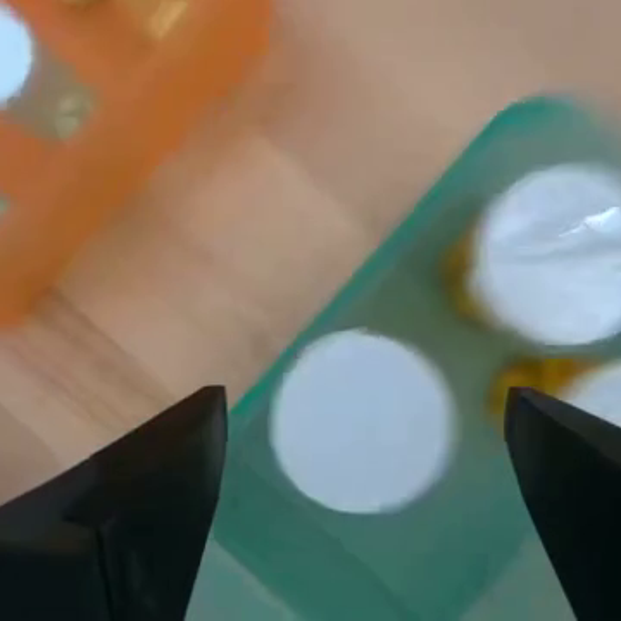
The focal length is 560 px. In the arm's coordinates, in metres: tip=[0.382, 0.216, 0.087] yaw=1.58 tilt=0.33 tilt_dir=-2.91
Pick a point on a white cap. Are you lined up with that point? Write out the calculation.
White cap: at (364, 406)
Where the gripper would land: (374, 381)
Gap right in the picture ≈ -0.002 m
Gap up in the picture ≈ -0.006 m
Picture right, in the arm's axes = (cos(yaw), sin(yaw)) = (cos(1.58), sin(1.58)) = (-0.009, 1.000)
Picture up, in the arm's axes = (-sin(yaw), cos(yaw)) = (-1.000, -0.009)
Move = gap right * picture right + gap up * picture up = -0.002 * (-0.009, 1.000) + (-0.006) * (-1.000, -0.009) = (0.006, -0.002) m
Goal = tip + move = (0.382, 0.216) + (0.006, -0.002) = (0.388, 0.214) m
Distance to move = sqrt(0.006^2 + (-0.002)^2) = 0.006 m
Lined up (within 0.02 m)? 0.006 < 0.02, so yes
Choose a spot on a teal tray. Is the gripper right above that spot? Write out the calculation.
Teal tray: at (414, 563)
Where the gripper would land: (374, 381)
Gap right in the picture ≈ 0.016 m
Gap up in the picture ≈ -0.078 m
Picture right, in the arm's axes = (cos(yaw), sin(yaw)) = (cos(1.58), sin(1.58)) = (-0.009, 1.000)
Picture up, in the arm's axes = (-sin(yaw), cos(yaw)) = (-1.000, -0.009)
Move = gap right * picture right + gap up * picture up = 0.016 * (-0.009, 1.000) + (-0.078) * (-1.000, -0.009) = (0.078, 0.017) m
Goal = tip + move = (0.382, 0.216) + (0.078, 0.017) = (0.460, 0.233) m
Distance to move = sqrt(0.078^2 + 0.017^2) = 0.080 m
Lined up (within 0.02 m)? 0.080 >= 0.02, so no
